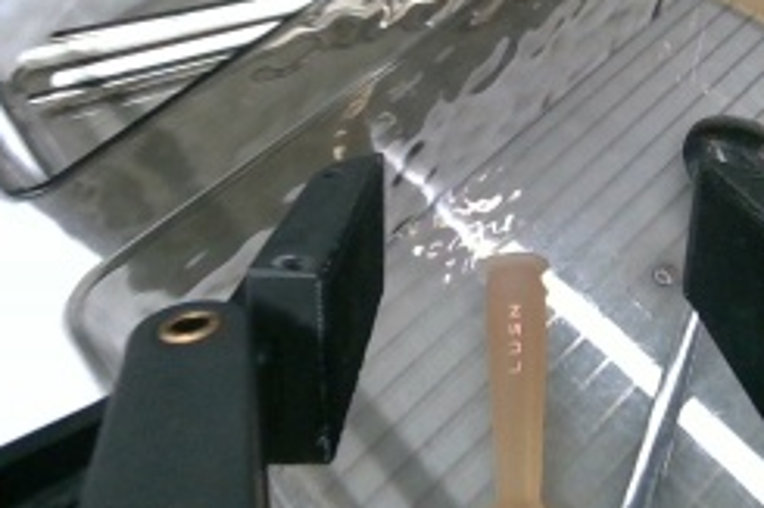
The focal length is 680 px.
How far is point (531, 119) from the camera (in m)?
0.254
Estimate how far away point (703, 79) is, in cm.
25.8
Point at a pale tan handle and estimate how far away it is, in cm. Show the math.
Position in the image: (512, 288)
Endpoints: (491, 378), (544, 378)
Span in the image = 544 - 491 = 53 px
Physical span: about 1.5 cm
Distance from the camera = focal length * physical span / span in the image = 680 * 1.5 / 53 = 19.2 cm
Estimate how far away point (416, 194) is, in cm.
23.5
